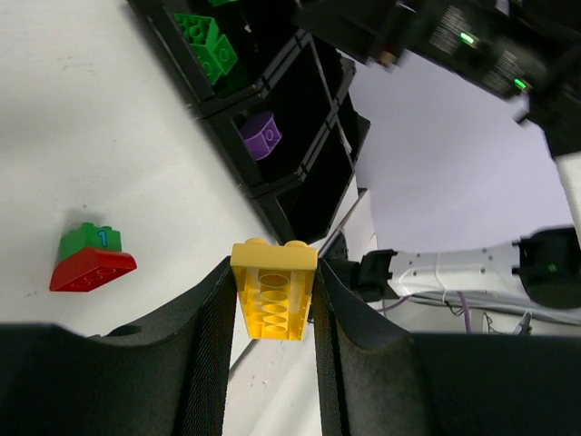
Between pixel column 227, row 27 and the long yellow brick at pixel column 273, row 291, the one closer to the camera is the long yellow brick at pixel column 273, row 291.
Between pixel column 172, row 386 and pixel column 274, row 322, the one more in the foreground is pixel column 172, row 386.
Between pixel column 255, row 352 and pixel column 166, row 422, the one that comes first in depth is pixel column 166, row 422.
